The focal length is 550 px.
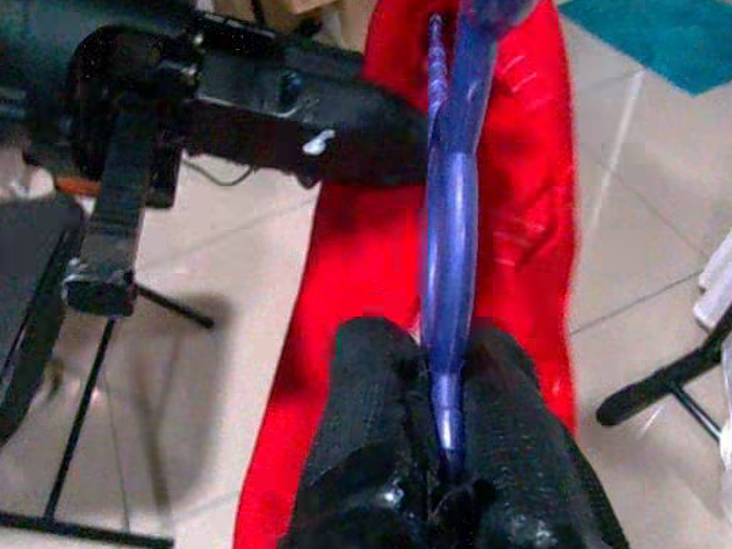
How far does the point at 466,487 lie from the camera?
0.061m

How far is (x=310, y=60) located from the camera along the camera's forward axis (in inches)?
5.25

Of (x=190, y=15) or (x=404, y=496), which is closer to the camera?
(x=404, y=496)

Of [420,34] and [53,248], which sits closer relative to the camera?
[420,34]

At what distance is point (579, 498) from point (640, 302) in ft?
3.185

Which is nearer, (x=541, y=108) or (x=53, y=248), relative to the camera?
(x=541, y=108)

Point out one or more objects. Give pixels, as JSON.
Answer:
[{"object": "blue hanger", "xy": [450, 227]}]

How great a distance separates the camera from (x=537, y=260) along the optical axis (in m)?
0.132

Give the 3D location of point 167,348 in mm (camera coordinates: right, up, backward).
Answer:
(-383, -144, -1073)

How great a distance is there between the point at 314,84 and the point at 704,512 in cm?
84.7

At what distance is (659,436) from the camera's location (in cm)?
79.1

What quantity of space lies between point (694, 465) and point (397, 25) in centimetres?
84.8

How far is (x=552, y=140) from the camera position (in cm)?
13.2

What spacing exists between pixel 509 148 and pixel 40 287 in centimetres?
74.4

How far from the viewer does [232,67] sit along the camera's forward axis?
0.413 ft

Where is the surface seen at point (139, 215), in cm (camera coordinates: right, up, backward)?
(-4.9, 1.3, -12.1)

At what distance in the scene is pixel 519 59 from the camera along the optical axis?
0.131 meters

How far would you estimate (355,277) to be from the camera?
0.146 m
